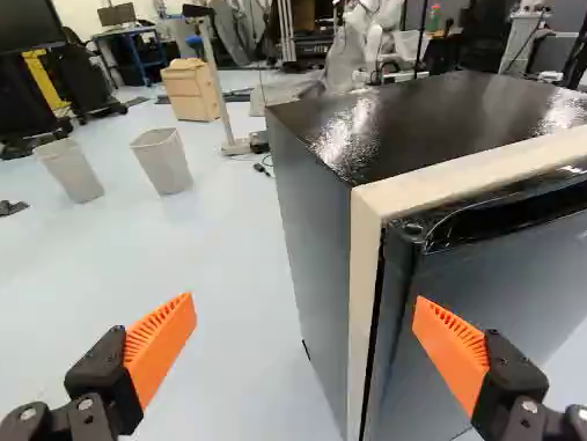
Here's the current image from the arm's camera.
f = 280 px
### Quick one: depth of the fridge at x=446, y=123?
roughly 34.9 cm

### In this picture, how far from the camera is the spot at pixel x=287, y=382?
roughly 88.1 cm

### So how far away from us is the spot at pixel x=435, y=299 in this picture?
roughly 23.4 cm

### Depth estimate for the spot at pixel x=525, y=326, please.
roughly 36.1 cm

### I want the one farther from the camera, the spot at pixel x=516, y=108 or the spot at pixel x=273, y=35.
the spot at pixel x=273, y=35

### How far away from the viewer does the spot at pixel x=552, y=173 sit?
roughly 23.3 cm

